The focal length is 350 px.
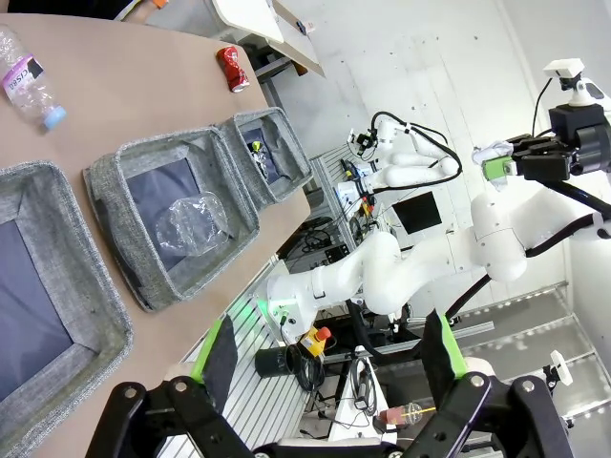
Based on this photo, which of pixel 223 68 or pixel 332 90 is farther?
pixel 332 90

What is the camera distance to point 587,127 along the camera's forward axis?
0.30m

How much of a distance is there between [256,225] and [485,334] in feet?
10.88

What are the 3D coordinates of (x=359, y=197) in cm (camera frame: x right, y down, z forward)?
(30.4, -22.4, 204.4)

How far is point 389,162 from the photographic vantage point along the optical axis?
2.17 metres

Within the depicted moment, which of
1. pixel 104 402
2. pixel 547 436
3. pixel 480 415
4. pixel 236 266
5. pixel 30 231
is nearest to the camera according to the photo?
pixel 547 436

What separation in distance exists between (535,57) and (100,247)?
3.44 m

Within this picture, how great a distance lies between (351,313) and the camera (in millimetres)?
2550

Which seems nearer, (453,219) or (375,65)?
(375,65)

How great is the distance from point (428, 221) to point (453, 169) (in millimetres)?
991

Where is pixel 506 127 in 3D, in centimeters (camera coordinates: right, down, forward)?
(194.8, -106.4, 290.8)

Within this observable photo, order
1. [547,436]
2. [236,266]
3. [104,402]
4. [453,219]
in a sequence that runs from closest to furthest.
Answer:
[547,436] < [104,402] < [236,266] < [453,219]

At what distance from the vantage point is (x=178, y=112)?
632 mm

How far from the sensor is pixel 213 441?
77 millimetres

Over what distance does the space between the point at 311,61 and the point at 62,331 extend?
2.59 metres

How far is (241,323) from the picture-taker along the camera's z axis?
0.88 m

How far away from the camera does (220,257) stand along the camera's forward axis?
598mm

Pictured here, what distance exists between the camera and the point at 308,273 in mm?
1000

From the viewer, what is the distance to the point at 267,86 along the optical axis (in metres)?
3.35

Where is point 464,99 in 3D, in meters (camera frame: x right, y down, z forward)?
(1.517, -1.322, 2.956)

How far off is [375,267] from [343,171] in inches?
59.39

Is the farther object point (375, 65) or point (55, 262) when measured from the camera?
point (375, 65)

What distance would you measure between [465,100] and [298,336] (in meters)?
2.96
